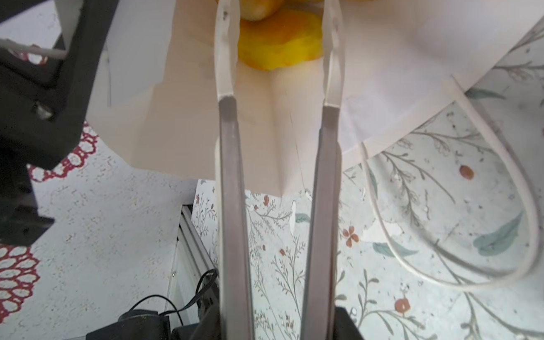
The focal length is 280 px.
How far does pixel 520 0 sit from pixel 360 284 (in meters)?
0.179

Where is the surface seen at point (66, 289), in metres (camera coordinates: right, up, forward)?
(-0.400, -0.218, 0.558)

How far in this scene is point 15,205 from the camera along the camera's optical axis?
0.358 feet

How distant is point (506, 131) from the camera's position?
13.2cm

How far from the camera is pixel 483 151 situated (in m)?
0.140

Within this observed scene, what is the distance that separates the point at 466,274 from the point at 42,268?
659mm

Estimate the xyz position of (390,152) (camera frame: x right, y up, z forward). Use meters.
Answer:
(0.081, 0.011, 0.186)

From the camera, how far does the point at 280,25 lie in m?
0.217

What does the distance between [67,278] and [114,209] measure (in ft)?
0.499

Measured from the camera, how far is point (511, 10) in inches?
5.28

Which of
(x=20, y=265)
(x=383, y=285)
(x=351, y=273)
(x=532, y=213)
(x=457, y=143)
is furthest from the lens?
(x=20, y=265)

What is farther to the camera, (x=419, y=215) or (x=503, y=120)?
(x=419, y=215)

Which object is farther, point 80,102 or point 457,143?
point 457,143

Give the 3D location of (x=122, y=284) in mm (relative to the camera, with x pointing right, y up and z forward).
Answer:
(-318, -228, 607)

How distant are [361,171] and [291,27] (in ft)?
0.386

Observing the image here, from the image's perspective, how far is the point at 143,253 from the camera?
0.609 metres

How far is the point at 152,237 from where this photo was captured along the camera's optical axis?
60.8cm

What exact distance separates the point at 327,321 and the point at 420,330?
11.8 cm

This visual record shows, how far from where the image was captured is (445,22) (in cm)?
16.1

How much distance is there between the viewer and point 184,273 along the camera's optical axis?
1.857 feet

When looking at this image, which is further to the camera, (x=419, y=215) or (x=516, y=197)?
(x=419, y=215)

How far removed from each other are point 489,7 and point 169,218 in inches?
23.82

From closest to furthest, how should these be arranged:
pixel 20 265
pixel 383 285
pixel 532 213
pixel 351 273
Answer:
pixel 532 213 → pixel 383 285 → pixel 351 273 → pixel 20 265
